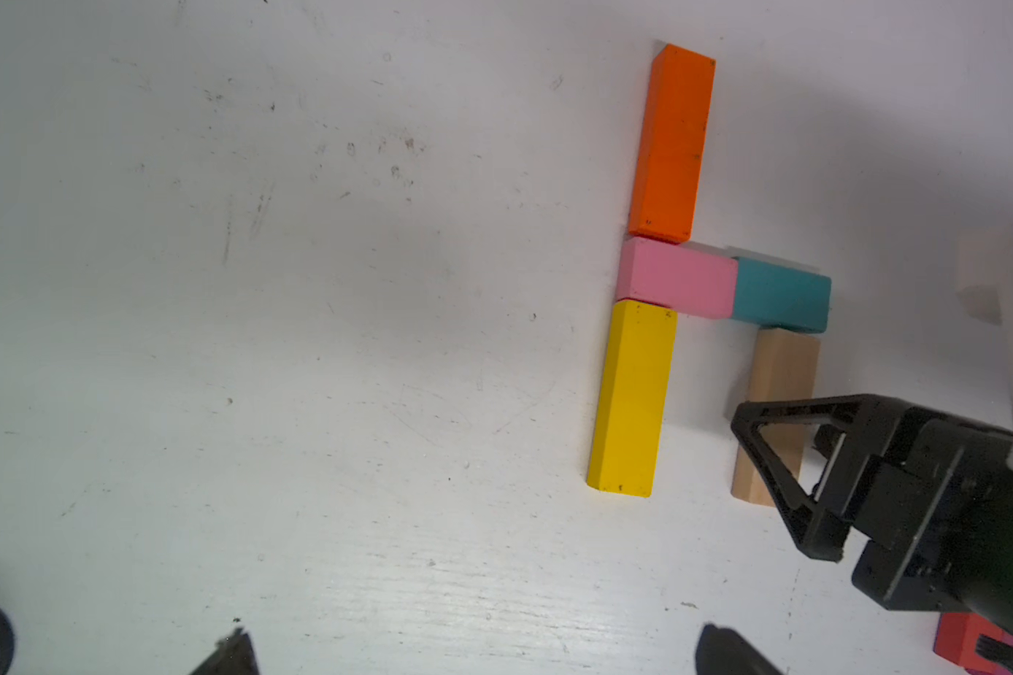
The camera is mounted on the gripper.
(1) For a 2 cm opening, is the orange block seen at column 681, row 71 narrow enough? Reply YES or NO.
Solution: NO
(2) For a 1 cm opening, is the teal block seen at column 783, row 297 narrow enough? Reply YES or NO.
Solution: NO
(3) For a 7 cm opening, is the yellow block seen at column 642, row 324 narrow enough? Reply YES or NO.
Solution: YES
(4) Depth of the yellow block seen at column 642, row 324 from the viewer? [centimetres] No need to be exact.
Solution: 24
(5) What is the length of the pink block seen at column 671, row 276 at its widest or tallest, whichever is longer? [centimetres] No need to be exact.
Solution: 6
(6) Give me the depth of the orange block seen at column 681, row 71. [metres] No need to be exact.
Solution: 0.24
